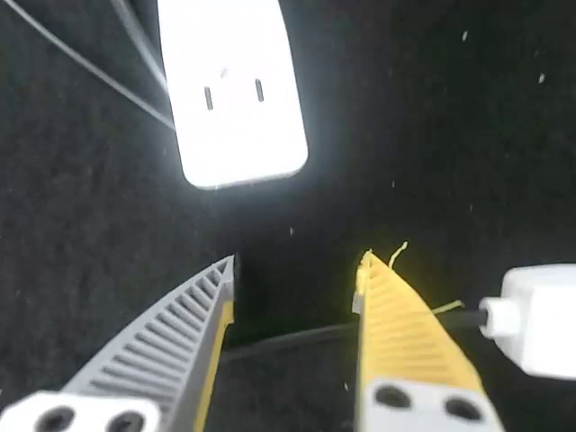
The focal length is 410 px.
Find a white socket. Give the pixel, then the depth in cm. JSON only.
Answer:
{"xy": [232, 90], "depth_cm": 9.5}

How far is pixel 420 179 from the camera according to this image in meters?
0.124

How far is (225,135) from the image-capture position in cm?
9.5

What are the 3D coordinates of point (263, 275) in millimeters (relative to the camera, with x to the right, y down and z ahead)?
(-4, 20, 123)

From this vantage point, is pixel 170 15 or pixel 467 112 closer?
pixel 170 15

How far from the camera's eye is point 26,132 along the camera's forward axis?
115 millimetres

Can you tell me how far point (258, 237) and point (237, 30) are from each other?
0.057m

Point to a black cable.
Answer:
[297,336]

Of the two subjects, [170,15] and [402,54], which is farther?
[402,54]

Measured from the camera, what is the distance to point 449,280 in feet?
0.423

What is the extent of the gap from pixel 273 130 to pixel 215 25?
2.8 cm

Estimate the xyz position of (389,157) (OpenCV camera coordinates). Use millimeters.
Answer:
(33, -16, 122)

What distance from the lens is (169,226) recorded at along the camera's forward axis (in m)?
0.120

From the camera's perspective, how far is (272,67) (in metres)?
0.096

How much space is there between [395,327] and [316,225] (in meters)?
0.040

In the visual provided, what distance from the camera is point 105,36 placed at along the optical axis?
0.373 ft

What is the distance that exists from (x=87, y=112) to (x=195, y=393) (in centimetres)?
8.1

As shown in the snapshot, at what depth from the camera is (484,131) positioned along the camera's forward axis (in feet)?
0.407
